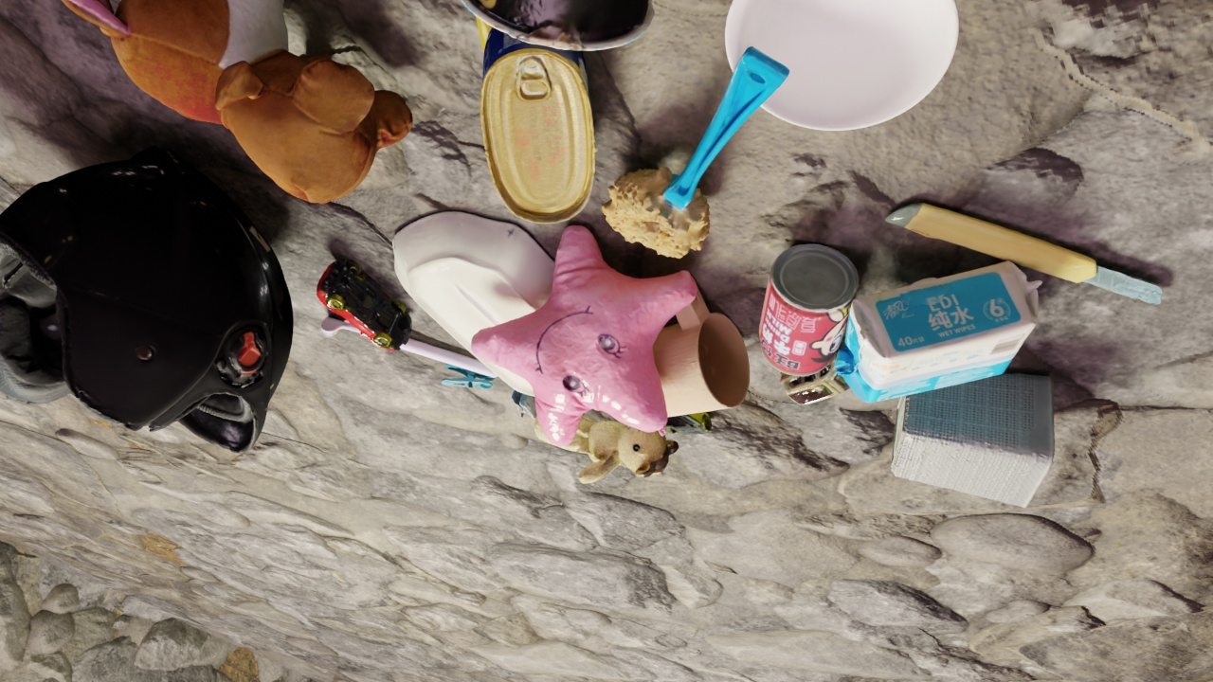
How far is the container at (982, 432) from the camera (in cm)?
75.1
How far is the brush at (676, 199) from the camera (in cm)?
55.9
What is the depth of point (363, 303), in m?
0.82
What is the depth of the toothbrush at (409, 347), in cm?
90.9
